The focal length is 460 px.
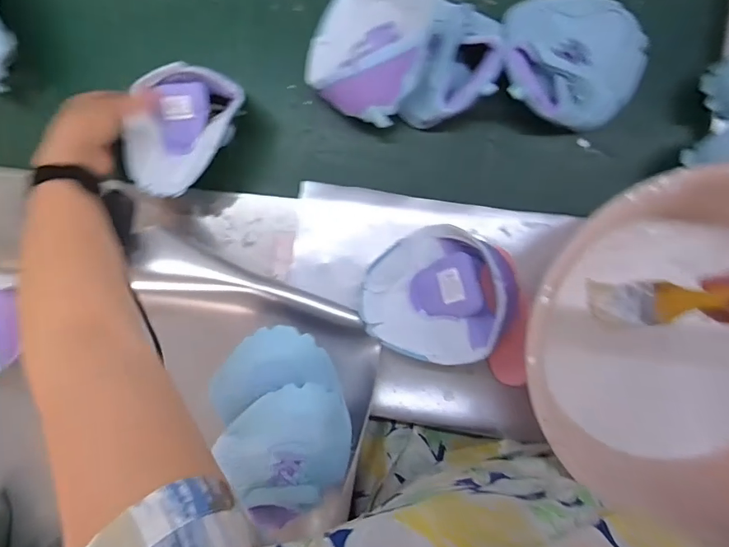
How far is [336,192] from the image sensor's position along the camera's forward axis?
0.549m

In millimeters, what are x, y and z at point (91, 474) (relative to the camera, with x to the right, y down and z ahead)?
(-157, 116, 256)

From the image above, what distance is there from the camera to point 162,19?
22.24 inches

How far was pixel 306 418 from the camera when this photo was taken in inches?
17.83

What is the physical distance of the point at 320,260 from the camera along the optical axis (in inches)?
20.99

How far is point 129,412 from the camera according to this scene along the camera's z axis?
0.287m

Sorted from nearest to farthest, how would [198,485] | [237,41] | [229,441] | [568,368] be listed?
1. [198,485]
2. [229,441]
3. [237,41]
4. [568,368]

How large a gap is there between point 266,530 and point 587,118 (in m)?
0.564

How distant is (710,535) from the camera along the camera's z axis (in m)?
0.421

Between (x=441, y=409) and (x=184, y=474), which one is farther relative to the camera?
(x=441, y=409)

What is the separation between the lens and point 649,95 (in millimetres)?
501

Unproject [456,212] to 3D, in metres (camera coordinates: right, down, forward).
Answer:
(0.103, -0.069, 0.523)

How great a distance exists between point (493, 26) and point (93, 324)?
0.484 m

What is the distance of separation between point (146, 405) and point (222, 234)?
0.281m

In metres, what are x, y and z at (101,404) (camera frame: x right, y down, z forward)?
(-0.166, 0.082, 0.280)

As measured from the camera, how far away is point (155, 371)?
31.5 centimetres

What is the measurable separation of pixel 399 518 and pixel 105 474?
176 mm

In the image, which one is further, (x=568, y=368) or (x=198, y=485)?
(x=568, y=368)

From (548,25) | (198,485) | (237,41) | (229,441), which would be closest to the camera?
(198,485)

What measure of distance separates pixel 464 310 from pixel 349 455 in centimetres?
20.1

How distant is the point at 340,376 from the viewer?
524 mm

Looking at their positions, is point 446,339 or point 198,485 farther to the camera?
point 446,339

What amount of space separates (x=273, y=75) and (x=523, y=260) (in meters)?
0.377
